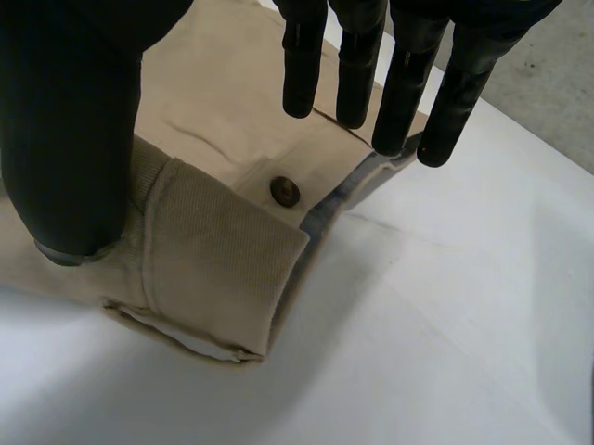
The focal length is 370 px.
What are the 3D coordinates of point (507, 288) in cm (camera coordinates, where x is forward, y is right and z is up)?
(25.9, 15.2, -4.9)

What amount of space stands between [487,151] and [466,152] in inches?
2.06

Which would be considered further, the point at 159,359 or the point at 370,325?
the point at 370,325

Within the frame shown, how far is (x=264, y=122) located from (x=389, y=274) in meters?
0.133

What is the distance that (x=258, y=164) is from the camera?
0.228 meters

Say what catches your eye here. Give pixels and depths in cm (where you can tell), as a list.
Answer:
- small brown button (285,192): 20.9 cm
- turned-over ribbed waistband (224,260)

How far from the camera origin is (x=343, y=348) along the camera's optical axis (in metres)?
0.173

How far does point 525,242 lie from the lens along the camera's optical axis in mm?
316

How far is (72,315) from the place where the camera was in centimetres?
13.7

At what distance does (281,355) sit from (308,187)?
10.4 cm

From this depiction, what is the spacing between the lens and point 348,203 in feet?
0.821

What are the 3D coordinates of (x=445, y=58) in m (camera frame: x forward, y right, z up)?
(0.636, 0.267, 0.282)

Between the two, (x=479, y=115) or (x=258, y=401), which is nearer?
(x=258, y=401)

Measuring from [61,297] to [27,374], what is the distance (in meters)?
0.028

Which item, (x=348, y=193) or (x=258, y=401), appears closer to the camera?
(x=258, y=401)

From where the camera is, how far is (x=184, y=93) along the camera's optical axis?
0.248m

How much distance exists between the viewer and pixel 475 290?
24.3 cm

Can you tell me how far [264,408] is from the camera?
0.141 metres
